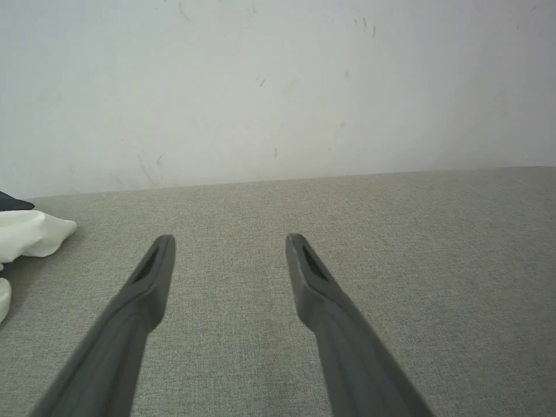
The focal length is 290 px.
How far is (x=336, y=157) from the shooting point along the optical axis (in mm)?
596

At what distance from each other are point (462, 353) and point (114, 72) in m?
0.558

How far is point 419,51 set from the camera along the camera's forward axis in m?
0.497

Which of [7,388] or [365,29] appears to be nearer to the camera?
[7,388]

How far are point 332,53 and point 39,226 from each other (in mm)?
476

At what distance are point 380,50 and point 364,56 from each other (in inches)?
1.09

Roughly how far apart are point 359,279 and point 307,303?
0.666 feet

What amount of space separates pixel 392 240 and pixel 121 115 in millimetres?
469

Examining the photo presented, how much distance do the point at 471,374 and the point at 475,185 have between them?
31.8 centimetres

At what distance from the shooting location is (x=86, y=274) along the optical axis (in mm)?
262

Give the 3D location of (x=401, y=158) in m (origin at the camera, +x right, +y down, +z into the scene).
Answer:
(0.252, -0.102, 0.622)

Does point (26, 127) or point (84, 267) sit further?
point (26, 127)

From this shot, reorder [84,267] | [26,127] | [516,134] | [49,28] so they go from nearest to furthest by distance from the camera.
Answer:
[84,267]
[49,28]
[26,127]
[516,134]

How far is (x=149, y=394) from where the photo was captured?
184 mm

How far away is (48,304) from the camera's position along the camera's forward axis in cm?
23.2

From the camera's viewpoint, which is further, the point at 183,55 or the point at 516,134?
the point at 516,134

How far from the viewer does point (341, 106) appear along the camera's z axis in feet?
1.751

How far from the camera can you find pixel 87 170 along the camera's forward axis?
0.523 metres

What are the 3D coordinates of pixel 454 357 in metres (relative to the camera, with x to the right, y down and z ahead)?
(0.126, 0.107, 0.220)

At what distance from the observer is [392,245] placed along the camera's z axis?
1.025 feet

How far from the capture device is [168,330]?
0.720 ft

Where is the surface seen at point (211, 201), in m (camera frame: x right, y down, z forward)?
(-0.091, -0.009, 0.385)

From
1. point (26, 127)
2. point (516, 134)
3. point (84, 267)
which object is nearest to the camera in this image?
point (84, 267)
